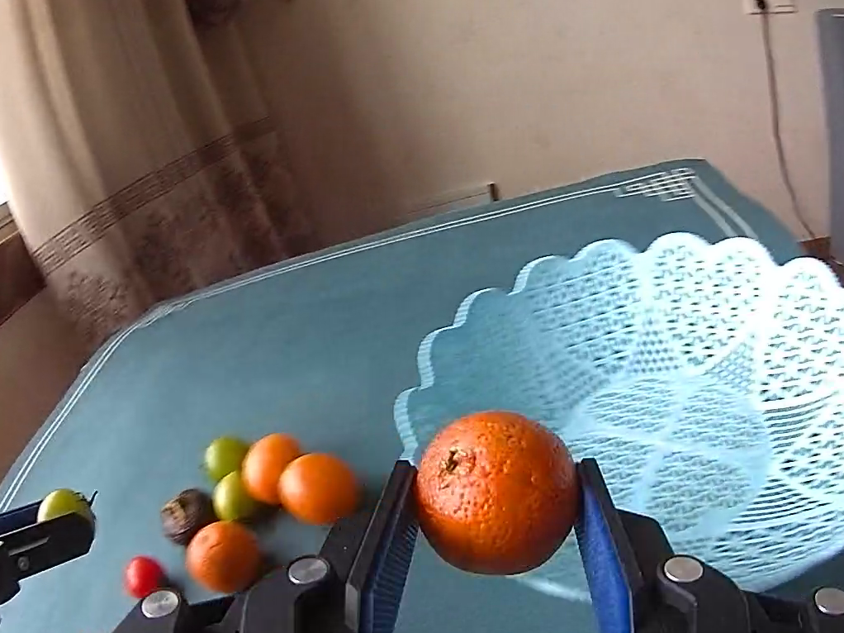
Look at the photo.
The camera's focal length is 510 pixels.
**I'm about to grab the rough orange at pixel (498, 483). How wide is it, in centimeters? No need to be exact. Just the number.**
4

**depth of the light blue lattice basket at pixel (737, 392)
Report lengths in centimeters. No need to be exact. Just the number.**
24

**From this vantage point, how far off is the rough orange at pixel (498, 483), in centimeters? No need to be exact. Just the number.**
10

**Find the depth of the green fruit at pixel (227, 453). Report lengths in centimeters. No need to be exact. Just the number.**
28

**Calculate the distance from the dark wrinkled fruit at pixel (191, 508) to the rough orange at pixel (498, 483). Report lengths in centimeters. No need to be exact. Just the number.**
25

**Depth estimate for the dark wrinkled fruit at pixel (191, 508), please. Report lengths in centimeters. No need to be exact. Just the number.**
26

